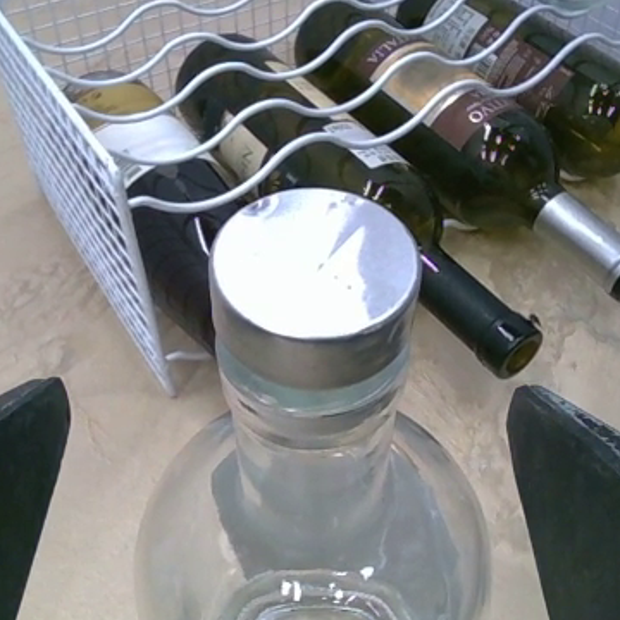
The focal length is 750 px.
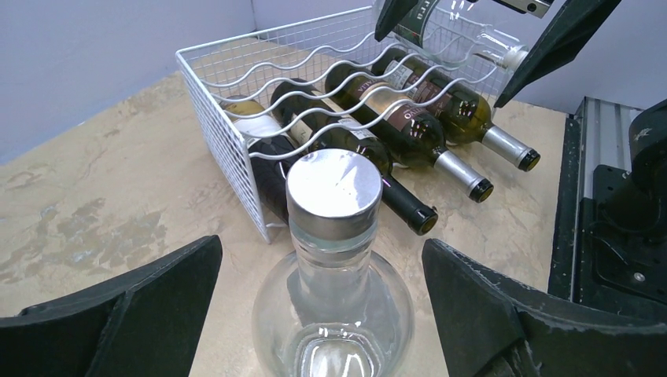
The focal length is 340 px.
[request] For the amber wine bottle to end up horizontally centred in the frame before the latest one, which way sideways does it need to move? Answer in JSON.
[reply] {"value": "left"}
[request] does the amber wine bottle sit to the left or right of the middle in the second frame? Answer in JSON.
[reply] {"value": "right"}
